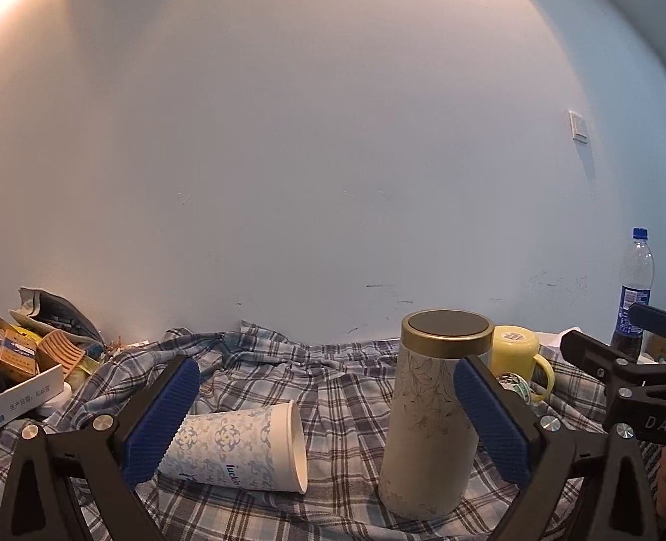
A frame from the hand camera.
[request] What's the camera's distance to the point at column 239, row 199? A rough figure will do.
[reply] Along the camera's viewing axis, the point at column 239, row 199 is 53 cm out.
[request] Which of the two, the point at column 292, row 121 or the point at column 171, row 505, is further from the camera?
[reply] Of the point at column 292, row 121 and the point at column 171, row 505, the camera is farther from the point at column 292, row 121.
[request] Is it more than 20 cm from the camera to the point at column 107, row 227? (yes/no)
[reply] Yes
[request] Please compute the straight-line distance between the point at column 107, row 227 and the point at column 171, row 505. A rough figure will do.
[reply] Between the point at column 107, row 227 and the point at column 171, row 505, the distance is 51 cm.
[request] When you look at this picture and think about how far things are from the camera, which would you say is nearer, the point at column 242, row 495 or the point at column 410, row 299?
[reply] The point at column 242, row 495 and the point at column 410, row 299 differ in depth, and the closer of them is the point at column 242, row 495.
